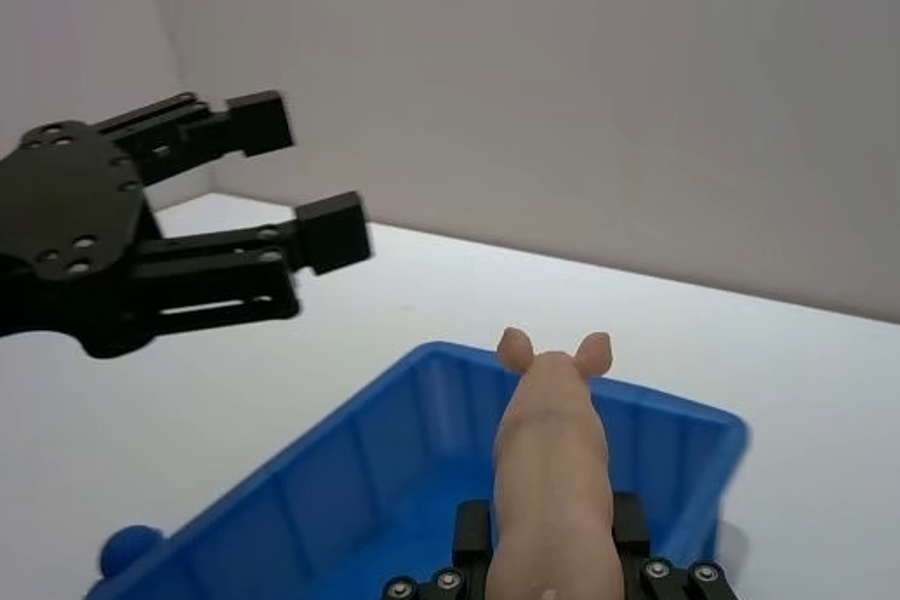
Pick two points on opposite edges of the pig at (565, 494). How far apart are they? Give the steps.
Physical size ≈ 2.5 cm
Opposite edges: (494, 494), (610, 494)
Apparent size = 610 - 494 = 116 px
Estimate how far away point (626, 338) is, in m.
0.501
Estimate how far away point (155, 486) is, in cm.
40.4
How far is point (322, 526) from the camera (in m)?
0.320
